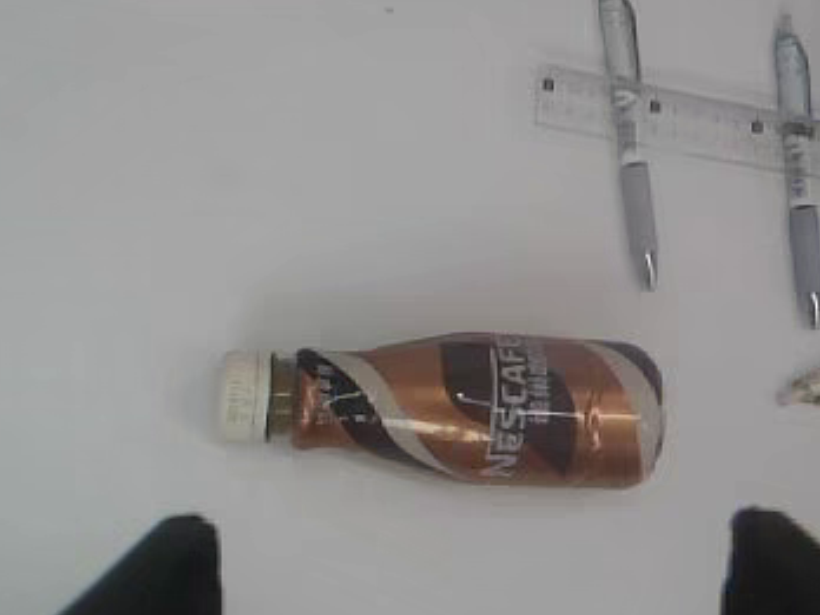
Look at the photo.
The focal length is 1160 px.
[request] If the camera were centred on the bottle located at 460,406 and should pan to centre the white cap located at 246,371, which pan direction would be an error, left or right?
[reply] right
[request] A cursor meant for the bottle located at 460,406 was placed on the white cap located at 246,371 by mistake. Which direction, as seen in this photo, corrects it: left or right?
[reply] right
